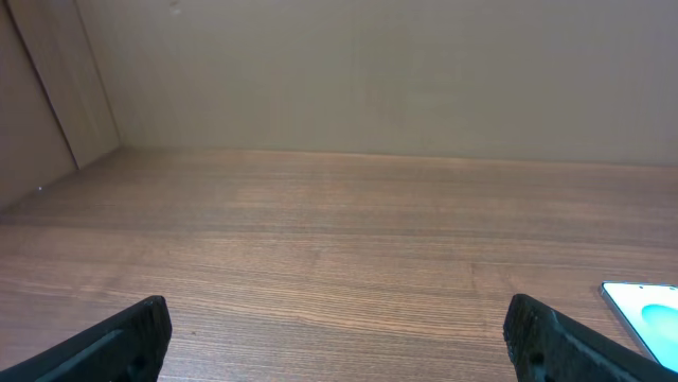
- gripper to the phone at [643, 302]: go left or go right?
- The phone at [643, 302]? right.
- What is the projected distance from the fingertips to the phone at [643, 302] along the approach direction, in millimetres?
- About 164 mm, forward only.
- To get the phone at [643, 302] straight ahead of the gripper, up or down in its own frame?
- Shift down.
